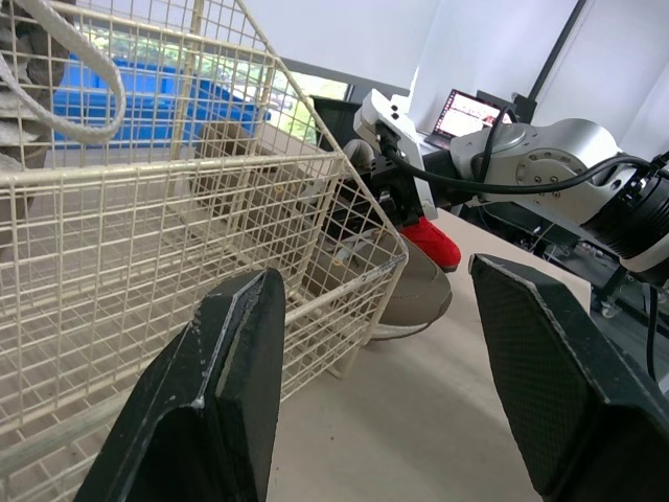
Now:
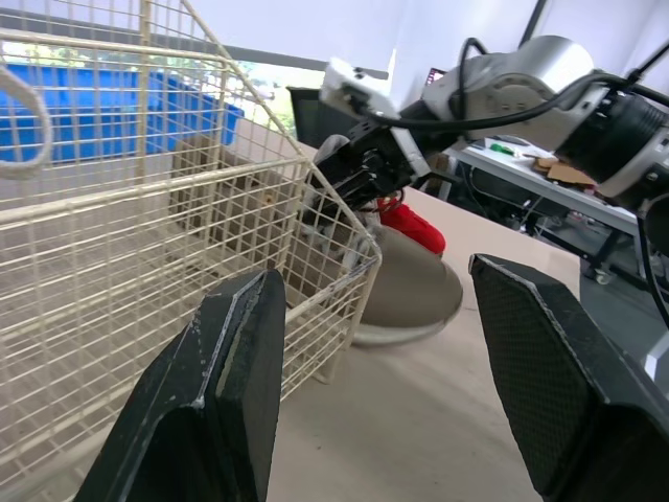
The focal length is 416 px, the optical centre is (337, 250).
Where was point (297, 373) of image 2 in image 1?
[314, 365]
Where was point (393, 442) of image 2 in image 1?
[403, 440]
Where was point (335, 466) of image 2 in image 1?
[346, 457]
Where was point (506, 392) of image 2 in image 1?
on the gripper
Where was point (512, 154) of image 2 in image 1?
hidden
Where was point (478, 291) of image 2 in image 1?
on the gripper
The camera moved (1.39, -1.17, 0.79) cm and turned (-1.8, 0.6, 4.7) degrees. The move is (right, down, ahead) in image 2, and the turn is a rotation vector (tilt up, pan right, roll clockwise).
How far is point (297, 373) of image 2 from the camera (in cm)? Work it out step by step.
In image 1: (314, 365)
Lens distortion: small
Without the rotation = (314, 365) rotated by (1.8, -0.6, -4.7) degrees = (319, 353)
Parallax in x = 319 - 297 = 22 px
Pixels from centre = 319 - 337 = -18 px
Depth = (focal length * move right - pixels from centre * move ahead) / parallax = (416 * 1.39 - (-18) * 0.79) / 22 = (578.24 - (-14.22)) / 22 = 592.46 / 22 = 26.9 cm
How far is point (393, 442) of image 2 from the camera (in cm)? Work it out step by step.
In image 1: (403, 440)
Lens distortion: small
Without the rotation = (403, 440) rotated by (1.8, -0.6, -4.7) degrees = (412, 418)
Parallax in y = 418 - 442 = -24 px
Pixels from centre = 418 - 250 = 168 px
Depth = (focal length * move down - pixels from centre * move ahead) / parallax = (416 * (-1.17) - 168 * 0.79) / (-24) = (-486.72 - 132.72) / (-24) = -619.44 / (-24) = 25.8 cm
